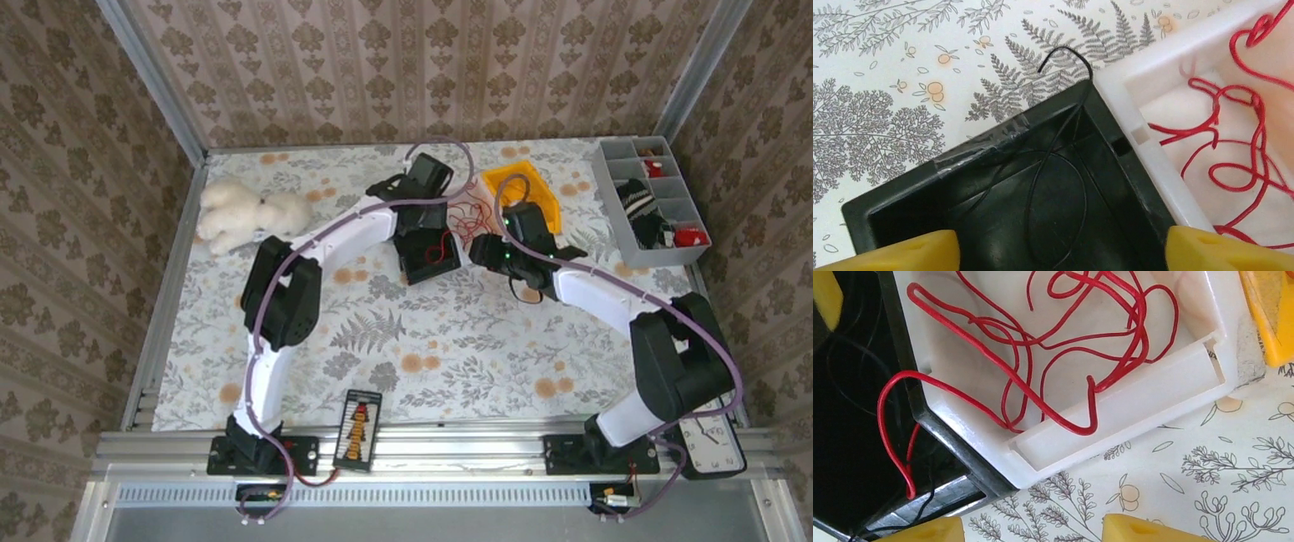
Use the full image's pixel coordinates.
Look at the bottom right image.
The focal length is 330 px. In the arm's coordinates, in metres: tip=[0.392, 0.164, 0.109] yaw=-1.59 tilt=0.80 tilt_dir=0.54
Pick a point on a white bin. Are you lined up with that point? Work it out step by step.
White bin: pixel (1135, 406)
Where the gripper would land if it went straight down: (1116, 505)
Error right in the image ~ 0.021 m
Error up in the image ~ 0.043 m
Image right, in the arm's axes = (cos(yaw), sin(yaw)) = (cos(-1.59), sin(-1.59)) = (-0.019, -1.000)
Image up, in the arm's axes = (-sin(yaw), cos(yaw)) = (1.000, -0.019)
Move = error right * image right + error up * image up = 0.021 * (-0.019, -1.000) + 0.043 * (1.000, -0.019) = (0.043, -0.022) m
Target = tip + move = (0.392, 0.164) + (0.043, -0.022) = (0.435, 0.142) m
Distance to move = sqrt(0.043**2 + (-0.022)**2) = 0.048 m
Lined up (within 0.02 m)? 0.048 >= 0.02, so no
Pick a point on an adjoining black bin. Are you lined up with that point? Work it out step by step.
Adjoining black bin: pixel (835, 422)
Where the gripper would land if it went straight down: (1116, 505)
Error right in the image ~ -0.178 m
Error up in the image ~ 0.055 m
Image right, in the arm's axes = (cos(yaw), sin(yaw)) = (cos(-1.59), sin(-1.59)) = (-0.019, -1.000)
Image up, in the arm's axes = (-sin(yaw), cos(yaw)) = (1.000, -0.019)
Move = error right * image right + error up * image up = -0.178 * (-0.019, -1.000) + 0.055 * (1.000, -0.019) = (0.058, 0.177) m
Target = tip + move = (0.392, 0.164) + (0.058, 0.177) = (0.450, 0.341) m
Distance to move = sqrt(0.058**2 + 0.177**2) = 0.186 m
Lined up (within 0.02 m)? 0.186 >= 0.02, so no
